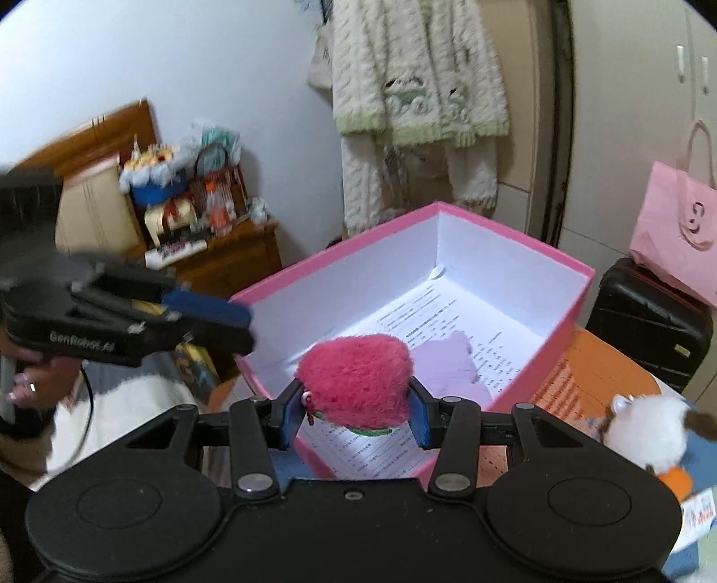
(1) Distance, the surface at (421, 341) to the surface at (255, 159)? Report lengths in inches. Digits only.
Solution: 47.6
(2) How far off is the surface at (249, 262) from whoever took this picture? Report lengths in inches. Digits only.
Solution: 42.0
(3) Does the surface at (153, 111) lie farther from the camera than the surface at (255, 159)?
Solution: no
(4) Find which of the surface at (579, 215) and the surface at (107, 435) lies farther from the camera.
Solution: surface at (579, 215)
